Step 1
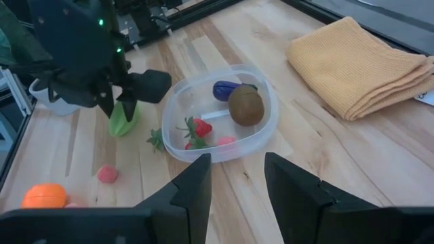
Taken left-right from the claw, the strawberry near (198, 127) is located 0.040 m left.
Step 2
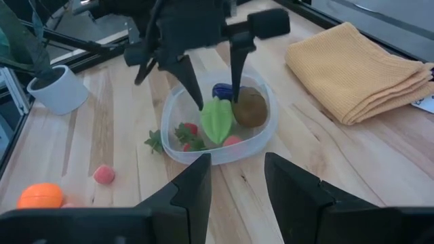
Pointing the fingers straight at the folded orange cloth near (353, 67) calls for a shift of 0.199 m right and 0.017 m up.
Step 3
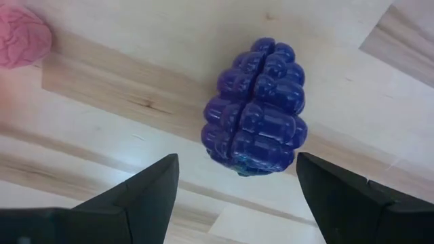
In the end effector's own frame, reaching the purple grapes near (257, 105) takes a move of 0.005 m right, 0.031 m up and 0.009 m back.
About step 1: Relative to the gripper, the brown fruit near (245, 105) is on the right.
